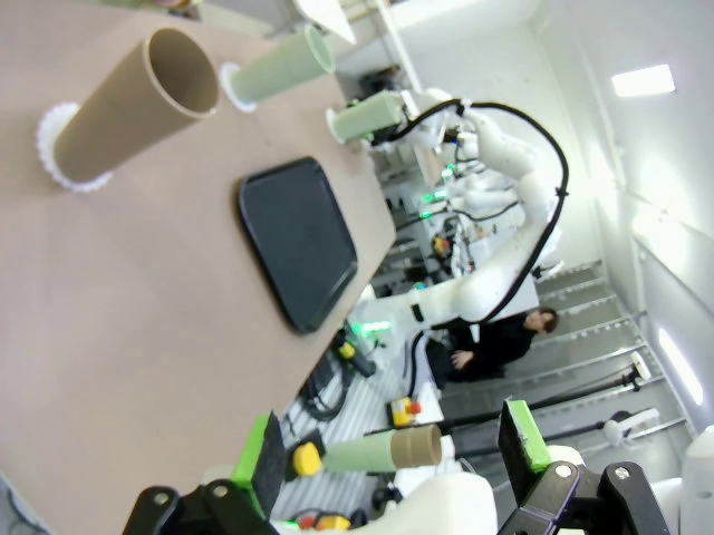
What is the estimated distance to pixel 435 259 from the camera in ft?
8.891

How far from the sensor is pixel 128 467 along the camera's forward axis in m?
0.299

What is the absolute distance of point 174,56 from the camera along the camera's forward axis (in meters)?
0.288

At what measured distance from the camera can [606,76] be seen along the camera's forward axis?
314.2 centimetres

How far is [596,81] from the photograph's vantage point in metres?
3.412

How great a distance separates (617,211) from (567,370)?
1978mm

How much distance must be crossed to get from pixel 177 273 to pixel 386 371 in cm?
95.8

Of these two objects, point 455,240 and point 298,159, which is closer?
point 298,159

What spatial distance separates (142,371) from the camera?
1.144ft

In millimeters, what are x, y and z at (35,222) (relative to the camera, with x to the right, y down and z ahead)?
(-277, -45, 270)

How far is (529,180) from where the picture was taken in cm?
96.3

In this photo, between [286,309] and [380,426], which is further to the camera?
[380,426]

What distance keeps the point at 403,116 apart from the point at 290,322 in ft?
2.294

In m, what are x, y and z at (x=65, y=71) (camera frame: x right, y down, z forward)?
(-0.307, -0.214, 0.310)

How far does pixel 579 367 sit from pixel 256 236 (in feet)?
14.611

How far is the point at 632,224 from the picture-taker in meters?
3.780

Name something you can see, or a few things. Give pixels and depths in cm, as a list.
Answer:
- brown cup (134, 106): 24.7 cm

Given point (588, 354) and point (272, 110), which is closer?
point (272, 110)
